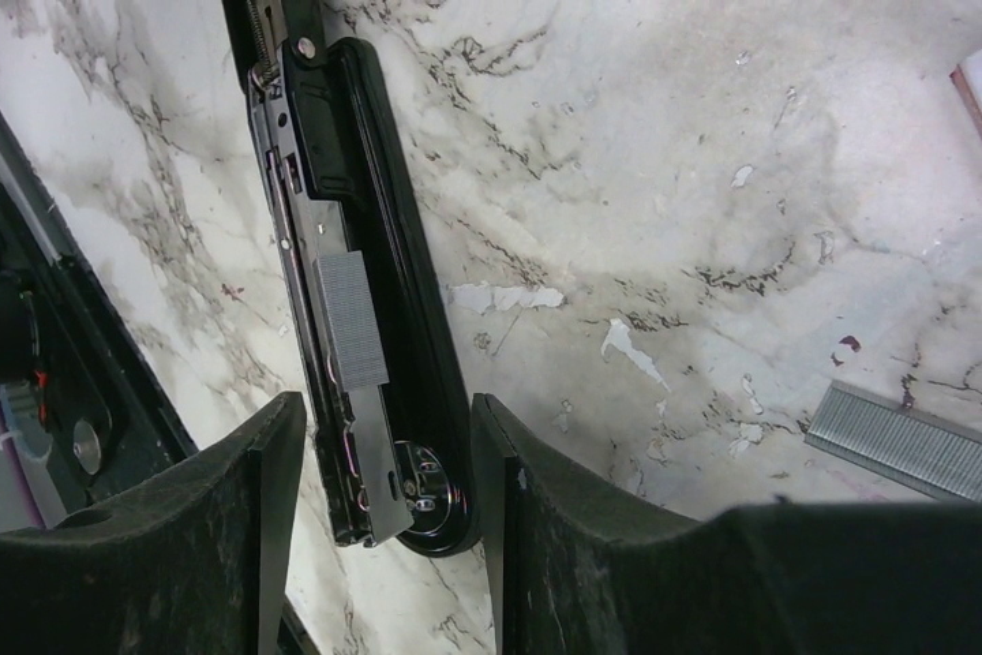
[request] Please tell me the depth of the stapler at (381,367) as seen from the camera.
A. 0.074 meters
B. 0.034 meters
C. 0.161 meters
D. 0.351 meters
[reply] C.
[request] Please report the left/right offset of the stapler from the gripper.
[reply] Left 0.003 meters.
